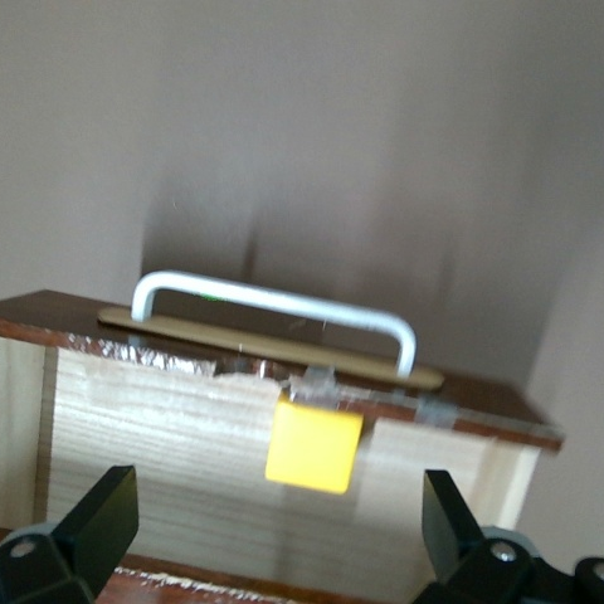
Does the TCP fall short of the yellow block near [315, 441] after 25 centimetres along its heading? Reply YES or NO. NO
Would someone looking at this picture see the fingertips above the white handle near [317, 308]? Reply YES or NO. NO
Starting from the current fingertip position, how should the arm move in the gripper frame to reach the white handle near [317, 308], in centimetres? right 1.3 centimetres, up 4.4 centimetres, forward 11.8 centimetres
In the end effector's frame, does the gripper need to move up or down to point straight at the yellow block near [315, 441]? down
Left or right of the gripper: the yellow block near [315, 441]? right
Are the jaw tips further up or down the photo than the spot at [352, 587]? up
